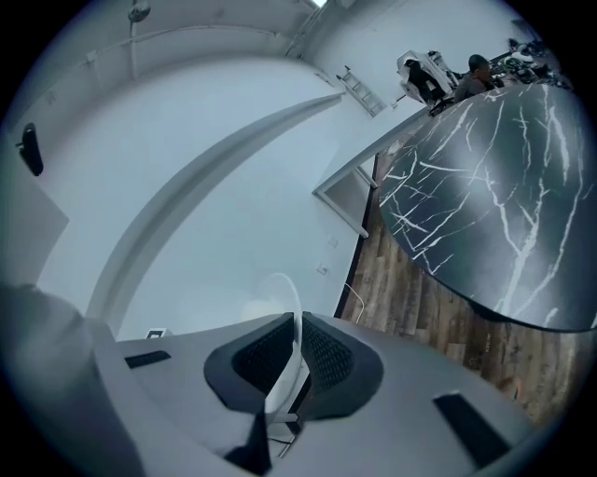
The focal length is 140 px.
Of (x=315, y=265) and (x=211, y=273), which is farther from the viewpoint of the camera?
(x=315, y=265)

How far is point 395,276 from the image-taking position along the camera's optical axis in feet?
2.957

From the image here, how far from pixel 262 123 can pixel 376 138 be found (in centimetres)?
94.6

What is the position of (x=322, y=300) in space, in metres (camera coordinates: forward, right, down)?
(1.014, 0.169, 0.452)

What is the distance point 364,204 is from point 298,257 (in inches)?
45.46

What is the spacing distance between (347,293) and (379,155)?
8.676 ft

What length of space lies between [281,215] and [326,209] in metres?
0.473

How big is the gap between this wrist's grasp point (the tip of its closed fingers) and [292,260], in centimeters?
87.2

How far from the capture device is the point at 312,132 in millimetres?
1471

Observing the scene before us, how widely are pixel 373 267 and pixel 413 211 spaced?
38.71 inches

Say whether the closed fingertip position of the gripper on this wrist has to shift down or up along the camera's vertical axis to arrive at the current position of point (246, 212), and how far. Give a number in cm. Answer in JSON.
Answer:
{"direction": "up", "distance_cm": 23.8}

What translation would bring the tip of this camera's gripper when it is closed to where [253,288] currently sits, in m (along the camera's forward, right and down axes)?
(0.692, -0.273, 0.231)

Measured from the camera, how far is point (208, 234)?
735mm

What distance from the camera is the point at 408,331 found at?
618 mm

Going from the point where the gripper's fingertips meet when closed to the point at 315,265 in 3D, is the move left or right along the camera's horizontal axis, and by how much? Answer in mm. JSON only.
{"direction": "right", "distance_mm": 128}

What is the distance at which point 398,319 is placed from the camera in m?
0.707

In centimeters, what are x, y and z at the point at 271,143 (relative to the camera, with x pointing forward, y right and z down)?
(111.6, -25.3, -88.0)

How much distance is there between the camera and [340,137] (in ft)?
5.897

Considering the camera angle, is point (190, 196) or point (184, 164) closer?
point (184, 164)

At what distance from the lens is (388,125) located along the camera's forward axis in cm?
63.0

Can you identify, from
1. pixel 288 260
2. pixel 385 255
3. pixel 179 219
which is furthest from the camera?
pixel 385 255

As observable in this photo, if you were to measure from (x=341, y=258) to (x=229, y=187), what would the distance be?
41.24 inches

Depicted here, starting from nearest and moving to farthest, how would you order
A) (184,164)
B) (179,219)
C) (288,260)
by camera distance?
1. (184,164)
2. (179,219)
3. (288,260)

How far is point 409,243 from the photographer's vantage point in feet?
0.792

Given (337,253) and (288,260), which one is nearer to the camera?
(288,260)

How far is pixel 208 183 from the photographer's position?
784mm

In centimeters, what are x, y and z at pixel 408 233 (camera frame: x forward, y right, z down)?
(25.5, 22.8, -1.6)
